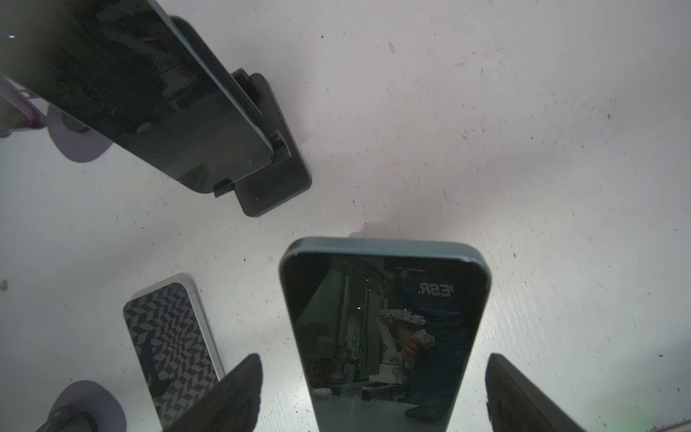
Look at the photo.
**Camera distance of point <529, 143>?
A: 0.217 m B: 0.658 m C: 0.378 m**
A

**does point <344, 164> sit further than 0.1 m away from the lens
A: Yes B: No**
A

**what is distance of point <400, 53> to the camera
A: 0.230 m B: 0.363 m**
A

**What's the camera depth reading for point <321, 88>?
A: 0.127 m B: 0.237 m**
B

